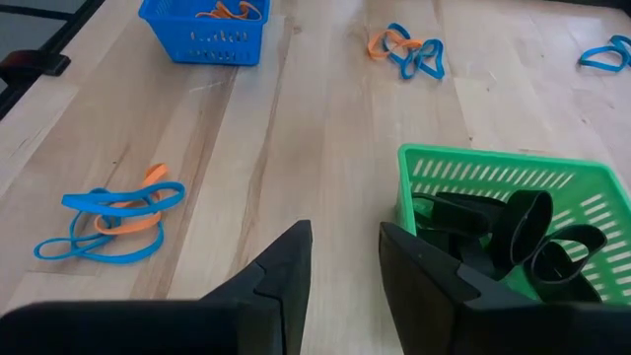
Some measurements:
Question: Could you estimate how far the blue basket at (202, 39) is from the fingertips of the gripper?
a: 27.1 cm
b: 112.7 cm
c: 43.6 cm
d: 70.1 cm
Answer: a

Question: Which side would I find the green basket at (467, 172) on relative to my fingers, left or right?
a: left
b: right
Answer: b

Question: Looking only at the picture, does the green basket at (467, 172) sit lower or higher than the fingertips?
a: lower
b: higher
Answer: b

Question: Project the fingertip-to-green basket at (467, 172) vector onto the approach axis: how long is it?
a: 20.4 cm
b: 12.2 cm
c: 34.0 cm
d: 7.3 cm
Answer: b

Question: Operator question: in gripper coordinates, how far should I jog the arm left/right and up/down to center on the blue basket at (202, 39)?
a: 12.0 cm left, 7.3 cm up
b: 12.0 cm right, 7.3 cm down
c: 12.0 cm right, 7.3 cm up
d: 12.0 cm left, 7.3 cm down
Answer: a

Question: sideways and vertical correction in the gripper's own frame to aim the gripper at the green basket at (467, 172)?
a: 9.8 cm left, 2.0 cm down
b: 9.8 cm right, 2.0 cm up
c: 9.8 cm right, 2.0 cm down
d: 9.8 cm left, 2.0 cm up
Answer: c

